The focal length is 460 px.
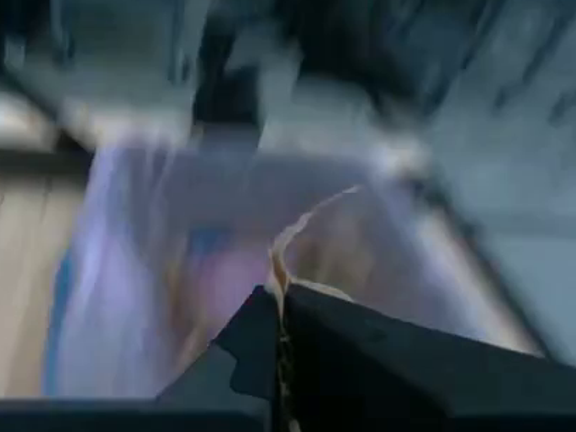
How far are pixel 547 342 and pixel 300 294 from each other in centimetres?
61.1

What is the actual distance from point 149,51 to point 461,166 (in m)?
1.889

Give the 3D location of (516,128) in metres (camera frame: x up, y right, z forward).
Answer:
(0.587, 1.521, 3.287)

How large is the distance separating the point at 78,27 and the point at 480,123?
265.1cm

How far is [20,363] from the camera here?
1.281ft

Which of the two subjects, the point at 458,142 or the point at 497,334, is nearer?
the point at 497,334

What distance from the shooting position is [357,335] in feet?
0.223

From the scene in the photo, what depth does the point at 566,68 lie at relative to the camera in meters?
3.466

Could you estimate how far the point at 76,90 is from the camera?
6.940 feet

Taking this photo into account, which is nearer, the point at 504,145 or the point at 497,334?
the point at 497,334

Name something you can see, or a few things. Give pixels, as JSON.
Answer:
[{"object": "brown paper wad", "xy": [280, 268]}]

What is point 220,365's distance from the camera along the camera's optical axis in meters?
0.067

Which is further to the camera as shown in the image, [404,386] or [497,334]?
[497,334]

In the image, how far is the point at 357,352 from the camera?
2.55 inches

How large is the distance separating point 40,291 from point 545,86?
4.101m

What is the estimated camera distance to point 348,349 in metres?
0.070

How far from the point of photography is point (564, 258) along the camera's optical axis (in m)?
2.245

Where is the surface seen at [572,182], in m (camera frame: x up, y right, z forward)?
(0.196, 1.651, 2.888)
